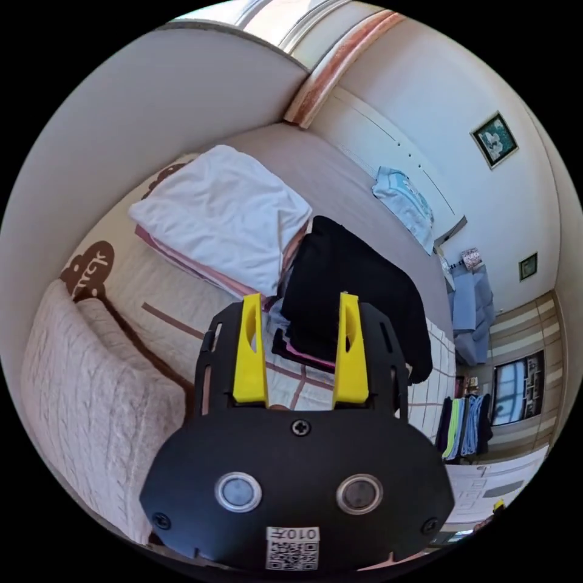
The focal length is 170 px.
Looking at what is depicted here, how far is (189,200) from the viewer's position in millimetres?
229

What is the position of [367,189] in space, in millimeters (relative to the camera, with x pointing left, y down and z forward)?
(-490, -713, 929)

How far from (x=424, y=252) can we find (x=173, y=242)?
1.534 metres

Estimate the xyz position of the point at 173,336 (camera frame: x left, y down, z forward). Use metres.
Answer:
(0.209, 0.069, 0.250)

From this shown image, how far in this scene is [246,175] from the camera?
0.942 feet

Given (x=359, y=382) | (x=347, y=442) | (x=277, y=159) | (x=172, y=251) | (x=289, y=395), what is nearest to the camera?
(x=347, y=442)

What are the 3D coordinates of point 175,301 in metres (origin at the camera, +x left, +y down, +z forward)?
(0.217, 0.008, 0.270)

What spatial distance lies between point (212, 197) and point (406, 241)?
3.718ft

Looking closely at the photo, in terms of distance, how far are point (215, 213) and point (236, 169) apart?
125 millimetres

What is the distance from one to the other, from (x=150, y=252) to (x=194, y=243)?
6.06 inches

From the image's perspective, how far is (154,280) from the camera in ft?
0.853

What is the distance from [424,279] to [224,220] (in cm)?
112.3

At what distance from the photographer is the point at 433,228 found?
1314 mm

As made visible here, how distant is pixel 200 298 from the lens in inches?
11.66

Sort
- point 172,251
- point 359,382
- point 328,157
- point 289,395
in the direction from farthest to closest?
point 328,157 > point 289,395 > point 172,251 > point 359,382

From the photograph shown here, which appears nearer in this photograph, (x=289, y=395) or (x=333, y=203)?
(x=289, y=395)

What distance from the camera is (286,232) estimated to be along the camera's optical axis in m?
0.302

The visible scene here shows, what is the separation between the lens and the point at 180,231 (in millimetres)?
218

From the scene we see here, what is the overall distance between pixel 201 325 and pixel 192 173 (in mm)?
290

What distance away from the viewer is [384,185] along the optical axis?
0.977 m

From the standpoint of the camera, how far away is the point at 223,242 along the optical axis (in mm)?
245

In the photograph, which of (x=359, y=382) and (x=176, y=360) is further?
(x=176, y=360)

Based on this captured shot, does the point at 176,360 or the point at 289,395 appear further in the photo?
the point at 289,395
